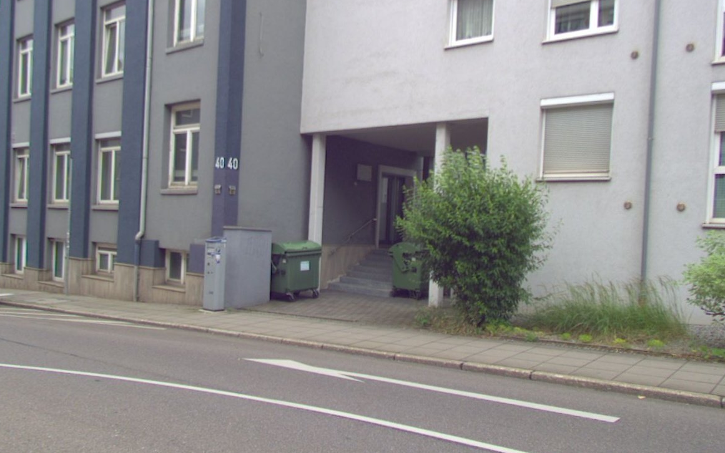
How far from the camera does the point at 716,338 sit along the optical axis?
33.0ft

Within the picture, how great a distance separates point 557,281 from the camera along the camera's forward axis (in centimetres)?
1264

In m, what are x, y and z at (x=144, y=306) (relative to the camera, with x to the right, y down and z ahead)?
(-5.78, 2.07, 16.08)

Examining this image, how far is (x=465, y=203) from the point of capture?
1065 centimetres

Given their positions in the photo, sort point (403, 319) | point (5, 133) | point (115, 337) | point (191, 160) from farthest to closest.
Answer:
point (5, 133), point (191, 160), point (403, 319), point (115, 337)

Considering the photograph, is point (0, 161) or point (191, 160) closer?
point (191, 160)

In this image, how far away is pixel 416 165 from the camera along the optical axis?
71.4ft

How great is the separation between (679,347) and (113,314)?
11.7m

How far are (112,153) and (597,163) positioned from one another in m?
14.5

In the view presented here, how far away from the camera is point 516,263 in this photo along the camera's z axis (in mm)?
10678

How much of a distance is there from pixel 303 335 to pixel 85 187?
11.3m

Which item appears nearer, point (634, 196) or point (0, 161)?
point (634, 196)

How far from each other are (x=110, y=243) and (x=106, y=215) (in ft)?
2.81

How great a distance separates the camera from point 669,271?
37.6 feet

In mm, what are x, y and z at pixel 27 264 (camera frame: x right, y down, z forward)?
(-11774, 1312, 21083)

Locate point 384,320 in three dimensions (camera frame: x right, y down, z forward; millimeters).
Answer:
(415, 1850, 12661)

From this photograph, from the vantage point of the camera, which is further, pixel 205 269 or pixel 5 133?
pixel 5 133

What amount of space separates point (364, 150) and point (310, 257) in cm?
506

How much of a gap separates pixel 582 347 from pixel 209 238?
9.24m

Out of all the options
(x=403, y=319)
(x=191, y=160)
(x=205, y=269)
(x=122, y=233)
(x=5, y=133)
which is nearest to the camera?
(x=403, y=319)

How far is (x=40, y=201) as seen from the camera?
67.6ft

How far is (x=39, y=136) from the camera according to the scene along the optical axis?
67.7 feet

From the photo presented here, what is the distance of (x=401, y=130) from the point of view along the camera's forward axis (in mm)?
15785
